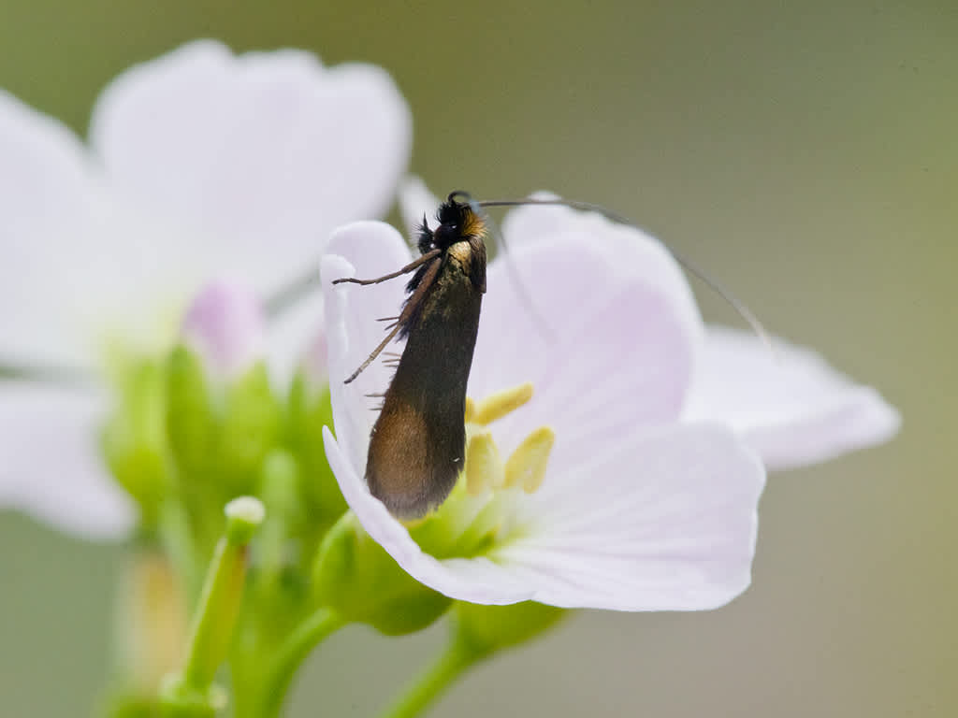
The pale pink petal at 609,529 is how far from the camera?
4.0 cm

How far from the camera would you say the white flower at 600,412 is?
4.2 cm

